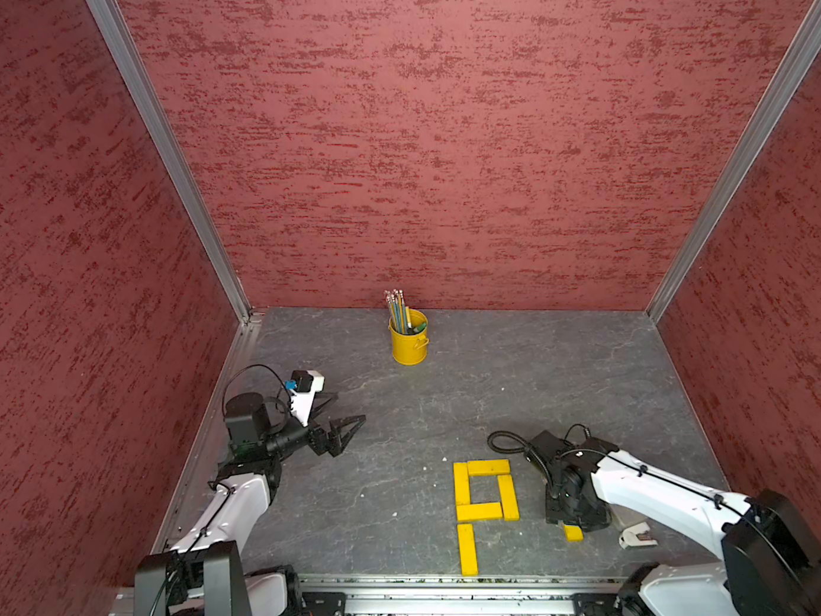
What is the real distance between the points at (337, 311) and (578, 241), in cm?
67.9
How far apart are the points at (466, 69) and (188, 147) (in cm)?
59.8
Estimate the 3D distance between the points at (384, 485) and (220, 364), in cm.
59.3
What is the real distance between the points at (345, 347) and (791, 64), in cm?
107.9
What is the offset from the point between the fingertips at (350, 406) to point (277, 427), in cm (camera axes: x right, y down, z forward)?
-10.8, 2.4, -9.1
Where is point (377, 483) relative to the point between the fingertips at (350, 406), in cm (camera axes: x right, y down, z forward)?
4.2, 17.4, 8.7
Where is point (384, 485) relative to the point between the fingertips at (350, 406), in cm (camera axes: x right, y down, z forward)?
5.7, 17.9, 8.7
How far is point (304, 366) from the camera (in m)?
1.11
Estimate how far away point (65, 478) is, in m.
0.66
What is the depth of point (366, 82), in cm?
80.0
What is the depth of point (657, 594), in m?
0.62
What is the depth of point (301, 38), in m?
0.75
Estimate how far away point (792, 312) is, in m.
0.80
